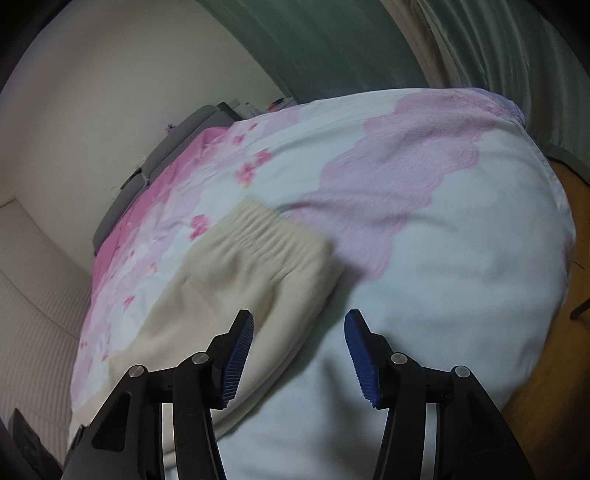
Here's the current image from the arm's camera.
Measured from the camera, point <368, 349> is 3 inches away.
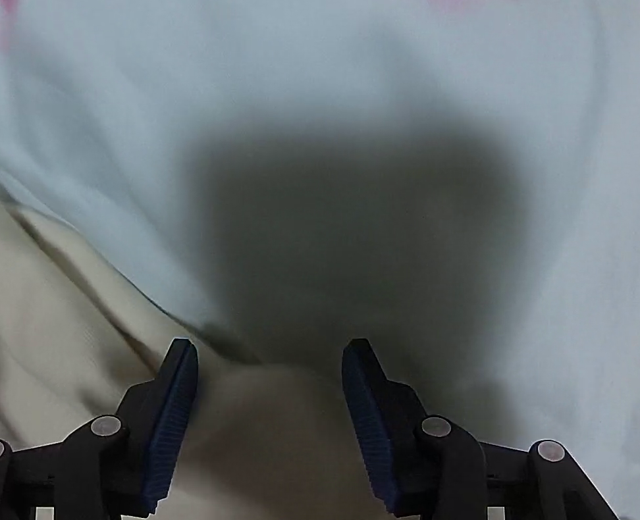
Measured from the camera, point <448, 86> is 3 inches away.
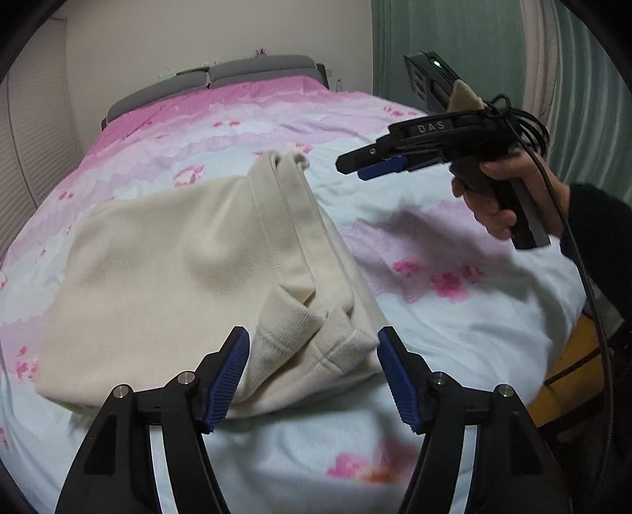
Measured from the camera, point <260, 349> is 5 inches away.
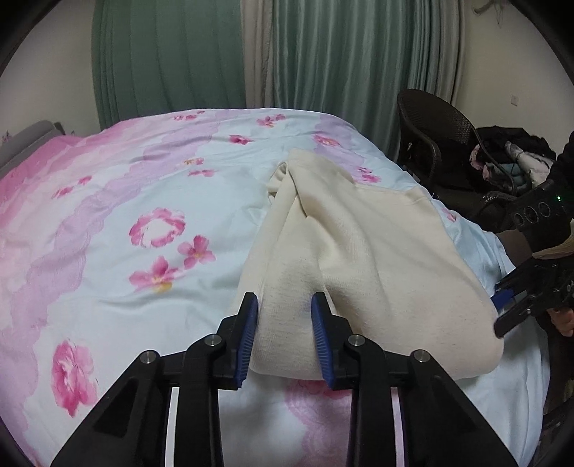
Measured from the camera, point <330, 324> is 3 inches away.
